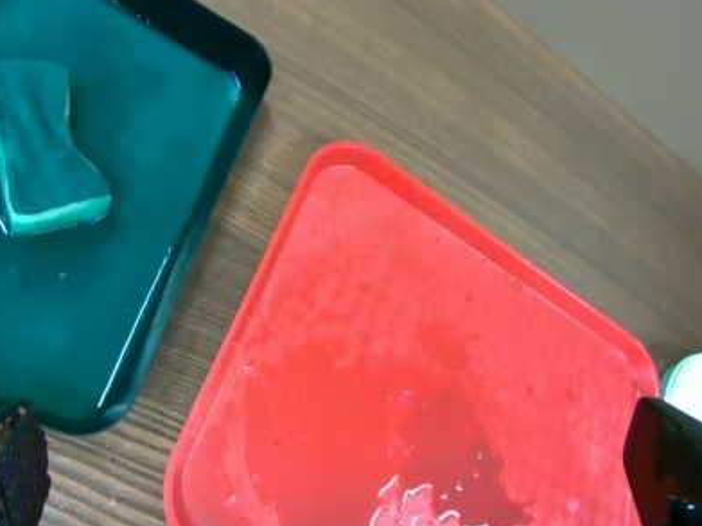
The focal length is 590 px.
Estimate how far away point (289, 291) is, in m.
0.397
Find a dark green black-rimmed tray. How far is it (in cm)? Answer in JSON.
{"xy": [2, 318], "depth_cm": 30.7}
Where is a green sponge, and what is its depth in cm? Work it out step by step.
Location: (51, 187)
Opposite edges: (8, 60), (59, 226)
Span in the image = √((59 − 8)² + (226 − 60)²) = 174 px
Actual span ≈ 9.6 cm
Depth = focal length × actual span ÷ span in the image = 590 × 9.6 ÷ 174 = 32.6 cm
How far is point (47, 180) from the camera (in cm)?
31.0
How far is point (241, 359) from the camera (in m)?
0.367
